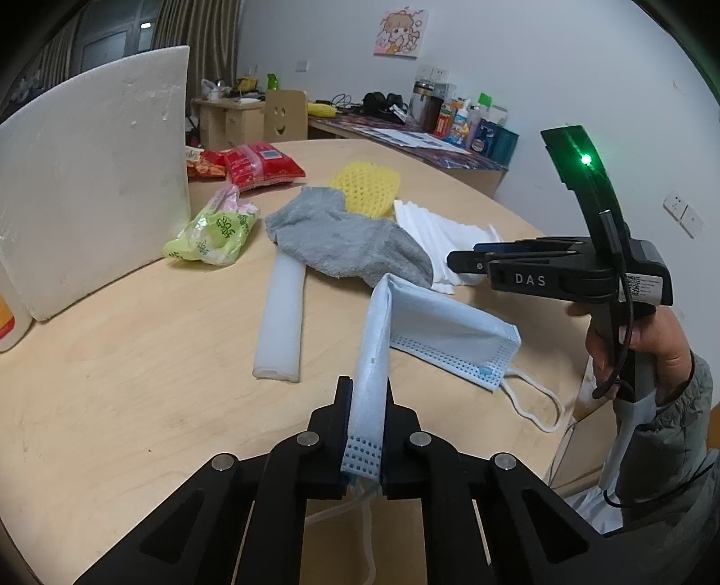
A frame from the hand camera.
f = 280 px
Question: Sweeping the light blue face mask at pixel (458, 338) away from the white foam tube at pixel (278, 340) means moving it which way in the image, left or right?
A) right B) left
Answer: A

Question: In a left-right flipped copy of this picture, which side would the light blue face mask at pixel (458, 338) be on relative to the white foam tube at pixel (278, 340), left or right?
A) left B) right
Answer: A

